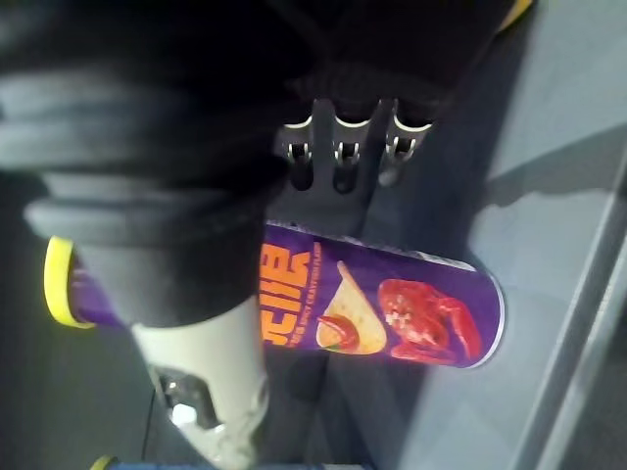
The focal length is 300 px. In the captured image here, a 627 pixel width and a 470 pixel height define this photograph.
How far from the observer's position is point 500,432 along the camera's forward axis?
15.9cm

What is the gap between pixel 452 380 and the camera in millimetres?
194

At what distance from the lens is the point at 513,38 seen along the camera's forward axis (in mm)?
189

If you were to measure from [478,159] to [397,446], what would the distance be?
0.753 ft

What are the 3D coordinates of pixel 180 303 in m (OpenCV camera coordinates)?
(-0.027, 0.012, 0.064)

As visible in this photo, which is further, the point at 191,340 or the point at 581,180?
the point at 581,180

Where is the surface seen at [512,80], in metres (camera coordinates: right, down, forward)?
(0.130, -0.105, 0.186)

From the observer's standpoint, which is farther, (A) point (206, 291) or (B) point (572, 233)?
(B) point (572, 233)

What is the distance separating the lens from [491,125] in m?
0.197

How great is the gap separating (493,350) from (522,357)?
1.4 cm

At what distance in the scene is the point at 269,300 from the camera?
127 mm

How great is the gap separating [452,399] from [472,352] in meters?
0.056

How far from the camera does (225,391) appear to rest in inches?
3.13

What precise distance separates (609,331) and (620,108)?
0.318ft

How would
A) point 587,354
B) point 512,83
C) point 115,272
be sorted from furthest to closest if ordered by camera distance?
1. point 512,83
2. point 587,354
3. point 115,272

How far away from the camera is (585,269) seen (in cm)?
13.1

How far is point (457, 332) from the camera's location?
150mm

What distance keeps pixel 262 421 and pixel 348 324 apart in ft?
0.192

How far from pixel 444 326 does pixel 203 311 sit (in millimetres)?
124

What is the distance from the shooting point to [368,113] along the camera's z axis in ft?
0.365

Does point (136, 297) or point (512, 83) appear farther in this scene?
point (512, 83)

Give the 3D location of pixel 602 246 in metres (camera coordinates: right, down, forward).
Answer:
(0.128, 0.000, 0.126)

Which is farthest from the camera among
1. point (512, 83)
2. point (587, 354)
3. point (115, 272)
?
point (512, 83)
